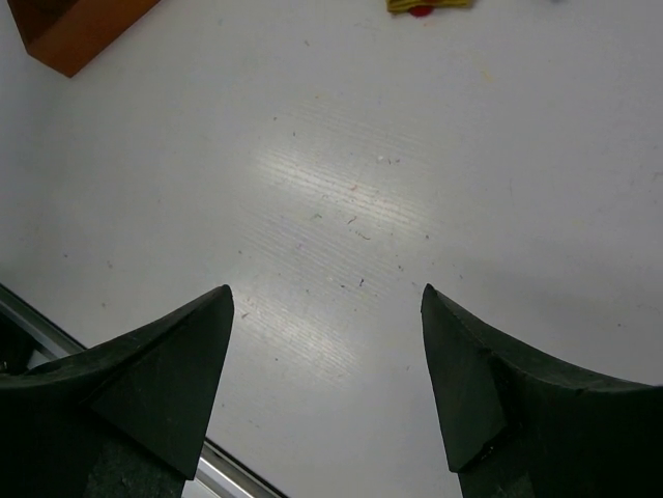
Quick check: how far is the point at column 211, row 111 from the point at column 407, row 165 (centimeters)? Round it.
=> 20
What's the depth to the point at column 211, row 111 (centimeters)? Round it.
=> 40
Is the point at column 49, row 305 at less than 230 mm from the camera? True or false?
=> False
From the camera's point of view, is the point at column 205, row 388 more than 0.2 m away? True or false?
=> False
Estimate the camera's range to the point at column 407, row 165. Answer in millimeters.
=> 331
